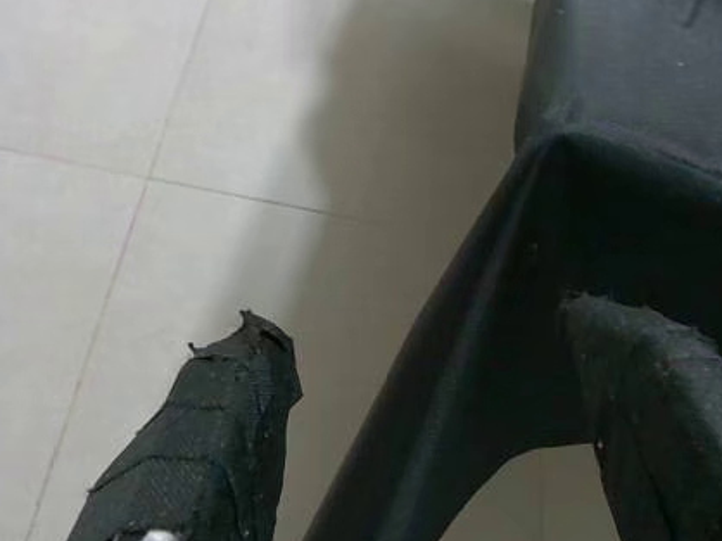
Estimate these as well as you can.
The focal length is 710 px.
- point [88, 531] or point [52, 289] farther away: Point [52, 289].
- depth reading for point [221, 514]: 6.8 cm.
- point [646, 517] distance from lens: 7.5 cm.
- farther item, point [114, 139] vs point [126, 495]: Point [114, 139].
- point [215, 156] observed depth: 92.5 cm.
